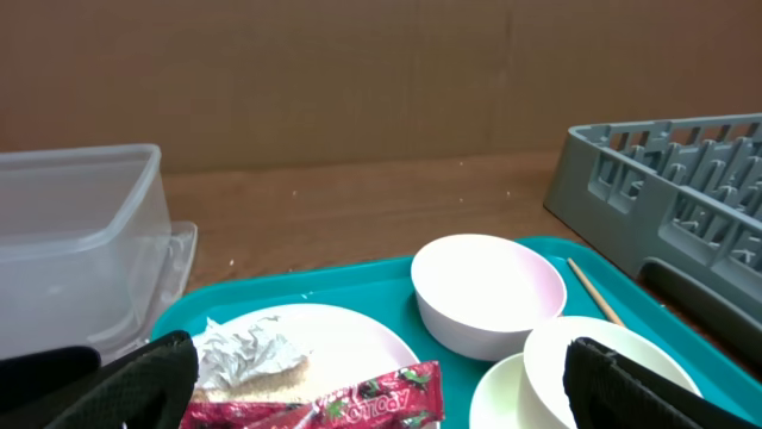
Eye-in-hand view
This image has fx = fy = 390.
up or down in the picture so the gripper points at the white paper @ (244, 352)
down
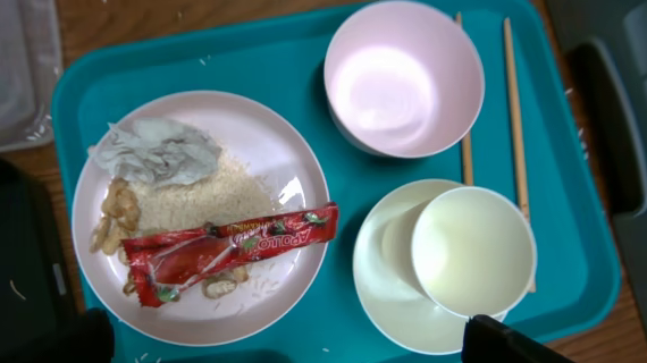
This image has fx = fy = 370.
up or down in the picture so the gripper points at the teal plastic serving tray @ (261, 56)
up
